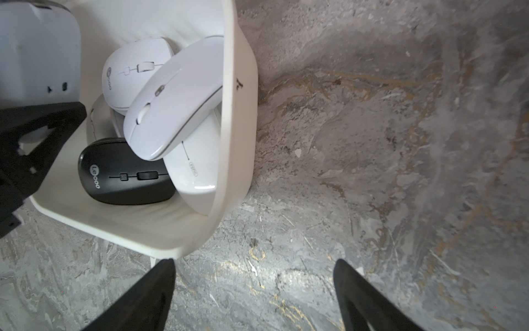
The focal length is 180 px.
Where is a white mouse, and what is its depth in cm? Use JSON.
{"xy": [133, 63], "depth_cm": 17.0}
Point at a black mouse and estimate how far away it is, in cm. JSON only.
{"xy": [120, 178], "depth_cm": 16.6}
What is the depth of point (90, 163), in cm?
16.7
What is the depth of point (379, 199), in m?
0.122
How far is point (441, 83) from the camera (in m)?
0.109
